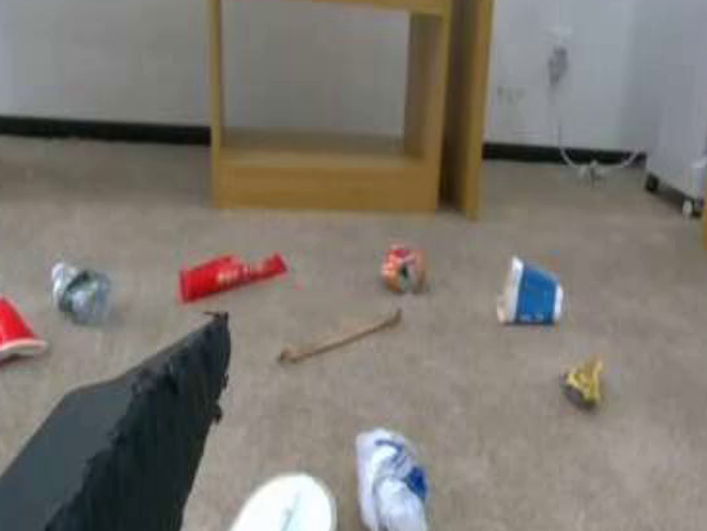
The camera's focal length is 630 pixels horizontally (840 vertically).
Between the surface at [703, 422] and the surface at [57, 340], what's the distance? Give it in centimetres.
102.3 cm
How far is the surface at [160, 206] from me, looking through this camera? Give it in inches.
63.1 in
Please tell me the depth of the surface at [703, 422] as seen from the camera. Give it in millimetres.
899 mm
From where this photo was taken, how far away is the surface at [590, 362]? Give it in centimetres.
95.3 cm
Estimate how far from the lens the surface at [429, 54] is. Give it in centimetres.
168.1 cm
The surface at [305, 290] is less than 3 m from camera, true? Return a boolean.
true
